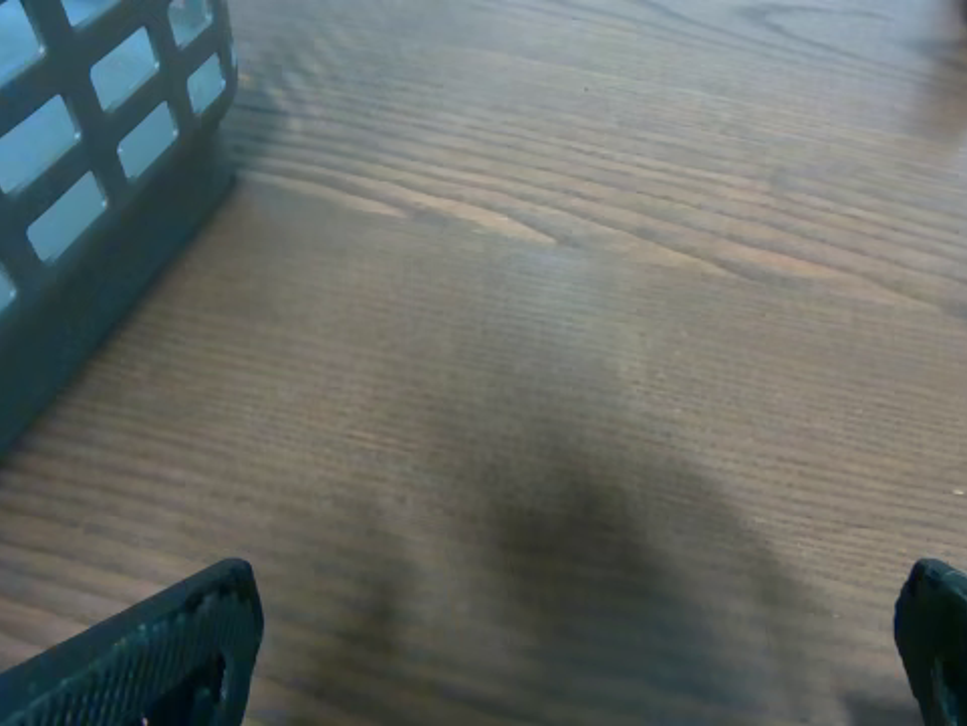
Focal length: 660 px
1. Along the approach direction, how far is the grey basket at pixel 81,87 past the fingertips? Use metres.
Approx. 0.101 m
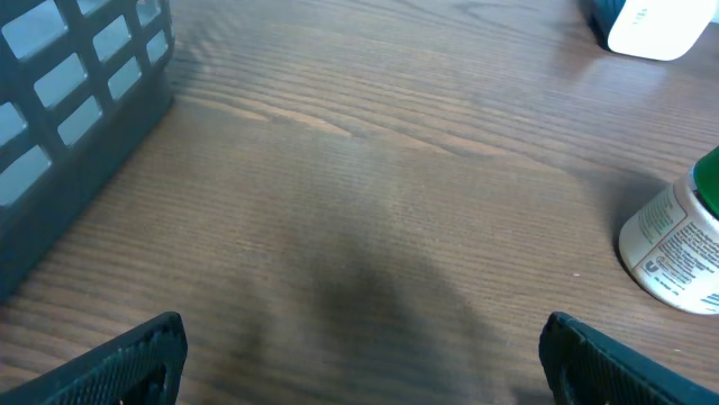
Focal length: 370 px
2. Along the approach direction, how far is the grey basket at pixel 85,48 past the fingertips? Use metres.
Approx. 0.100 m
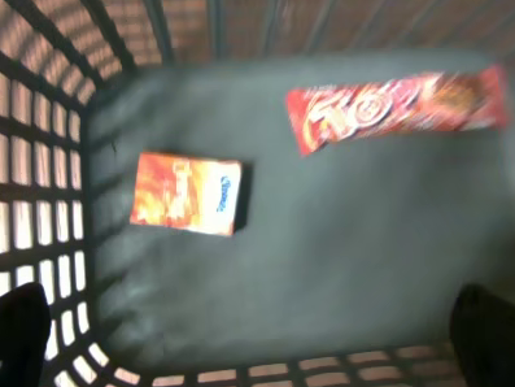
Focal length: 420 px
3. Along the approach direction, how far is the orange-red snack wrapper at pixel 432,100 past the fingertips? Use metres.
Approx. 0.252 m
